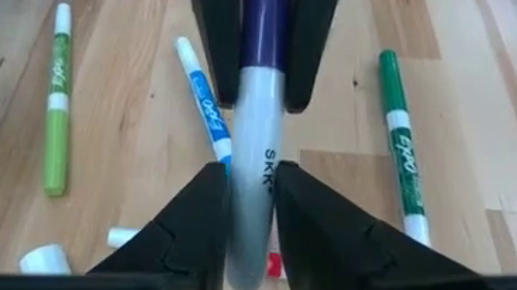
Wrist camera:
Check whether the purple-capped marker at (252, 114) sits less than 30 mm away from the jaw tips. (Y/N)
Y.
